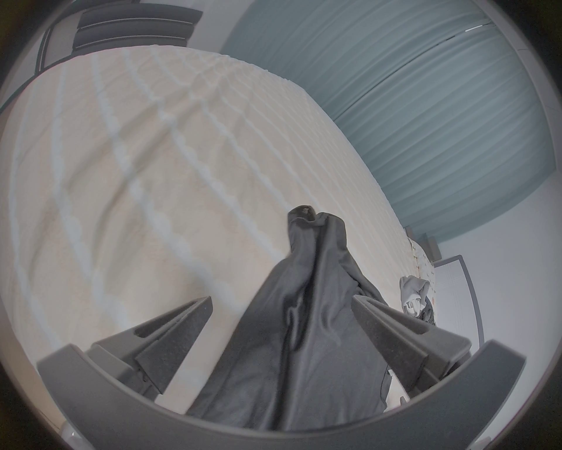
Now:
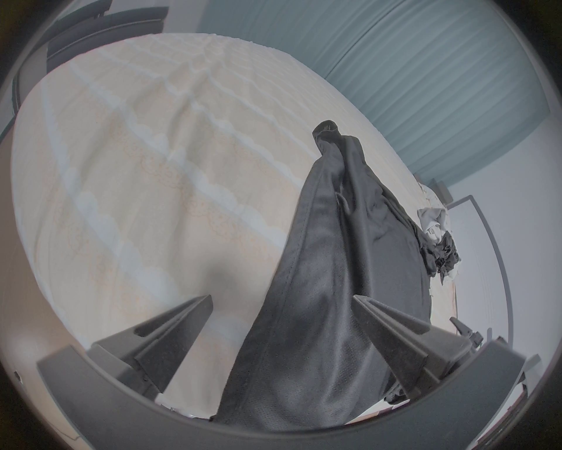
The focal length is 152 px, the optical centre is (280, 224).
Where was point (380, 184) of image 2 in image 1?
[355, 278]
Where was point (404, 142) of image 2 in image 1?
[403, 195]
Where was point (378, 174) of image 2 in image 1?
[361, 253]
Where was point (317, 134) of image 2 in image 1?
[293, 218]
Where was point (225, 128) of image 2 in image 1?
[156, 234]
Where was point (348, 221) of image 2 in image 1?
[289, 351]
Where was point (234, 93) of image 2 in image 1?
[193, 160]
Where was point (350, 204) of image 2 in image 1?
[301, 327]
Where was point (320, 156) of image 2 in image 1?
[283, 257]
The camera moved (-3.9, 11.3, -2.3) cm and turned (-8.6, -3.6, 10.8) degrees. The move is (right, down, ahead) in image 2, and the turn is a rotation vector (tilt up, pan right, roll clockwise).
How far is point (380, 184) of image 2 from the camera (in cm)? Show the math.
Same point in image 1: (355, 278)
Lens distortion: too large to triangulate
Depth by eye ≈ 28.1 cm
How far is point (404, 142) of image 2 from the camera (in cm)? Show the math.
Same point in image 1: (403, 195)
Lens distortion: too large to triangulate
Depth by eye ≈ 109.3 cm
